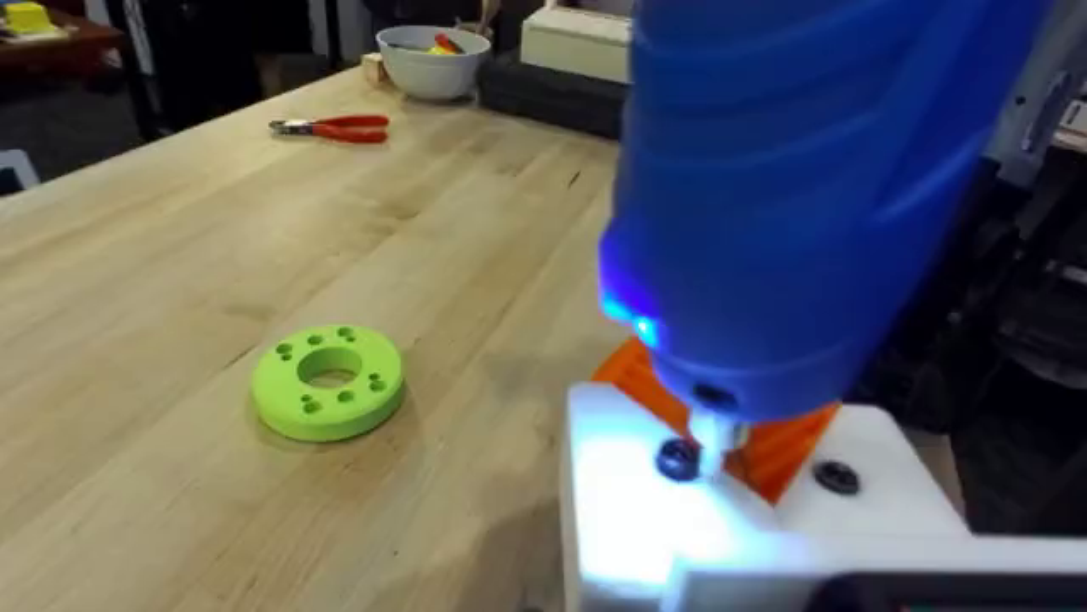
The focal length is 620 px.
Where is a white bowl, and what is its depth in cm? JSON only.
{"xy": [432, 62], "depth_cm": 78.2}
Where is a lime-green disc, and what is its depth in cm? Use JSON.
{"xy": [328, 381], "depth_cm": 38.9}
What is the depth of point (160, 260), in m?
0.483
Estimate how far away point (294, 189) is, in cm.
60.0
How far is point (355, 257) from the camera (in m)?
0.513
